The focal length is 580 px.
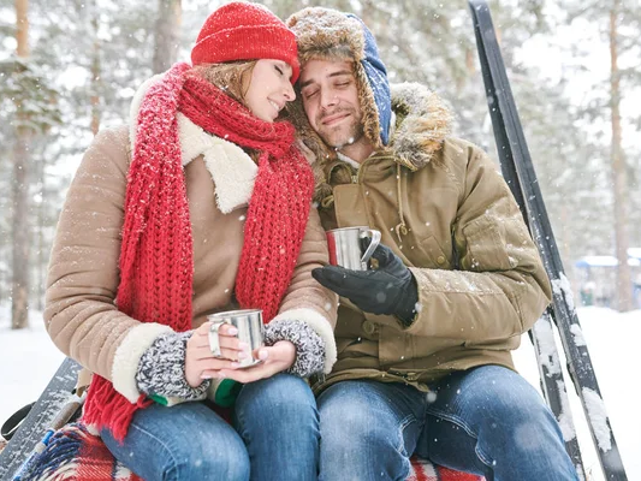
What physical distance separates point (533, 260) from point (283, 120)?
43.8 inches

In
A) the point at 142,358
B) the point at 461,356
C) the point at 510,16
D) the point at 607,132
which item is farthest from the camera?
the point at 607,132

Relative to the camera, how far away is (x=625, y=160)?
16200 millimetres

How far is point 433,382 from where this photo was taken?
2142 millimetres

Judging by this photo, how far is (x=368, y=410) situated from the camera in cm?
178

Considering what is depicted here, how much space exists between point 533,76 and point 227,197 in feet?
43.8

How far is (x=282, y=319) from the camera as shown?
188 cm

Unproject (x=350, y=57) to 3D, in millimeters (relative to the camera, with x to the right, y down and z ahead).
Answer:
(125, -761, 2390)

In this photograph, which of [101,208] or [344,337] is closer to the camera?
[101,208]

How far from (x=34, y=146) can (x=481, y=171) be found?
14.6m

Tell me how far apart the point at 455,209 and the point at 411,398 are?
2.43ft

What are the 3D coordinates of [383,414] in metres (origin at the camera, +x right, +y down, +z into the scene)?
(0.20, 0.55, 1.81)

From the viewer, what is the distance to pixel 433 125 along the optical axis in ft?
7.62

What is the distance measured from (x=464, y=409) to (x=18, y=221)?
13.0m

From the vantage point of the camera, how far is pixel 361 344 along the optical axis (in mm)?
2159

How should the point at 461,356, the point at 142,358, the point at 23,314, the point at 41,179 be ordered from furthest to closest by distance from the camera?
the point at 41,179, the point at 23,314, the point at 461,356, the point at 142,358

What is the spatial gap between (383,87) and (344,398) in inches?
52.3

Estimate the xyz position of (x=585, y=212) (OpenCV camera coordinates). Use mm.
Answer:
(12511, -1338, 26963)

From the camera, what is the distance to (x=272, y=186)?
206 centimetres

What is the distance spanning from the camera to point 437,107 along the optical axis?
94.9 inches

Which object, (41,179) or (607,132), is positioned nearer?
(607,132)

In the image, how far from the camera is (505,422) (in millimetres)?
1718

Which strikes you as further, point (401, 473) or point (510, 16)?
point (510, 16)
